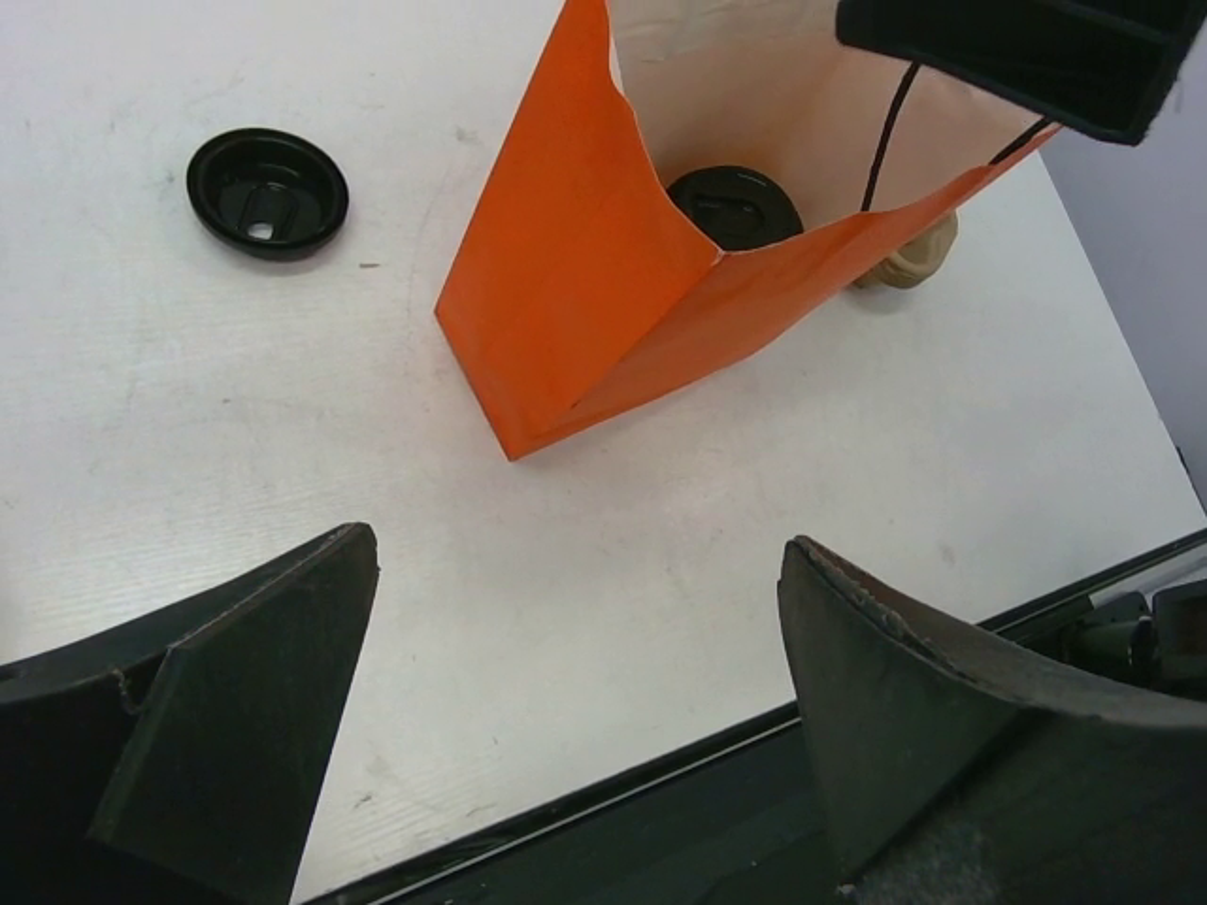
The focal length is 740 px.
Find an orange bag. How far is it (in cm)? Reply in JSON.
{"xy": [589, 302], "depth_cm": 31.2}
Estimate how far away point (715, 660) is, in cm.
48.2
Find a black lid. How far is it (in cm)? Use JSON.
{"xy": [266, 189], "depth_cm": 45.5}
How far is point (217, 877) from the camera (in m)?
0.091
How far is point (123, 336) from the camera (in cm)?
40.9
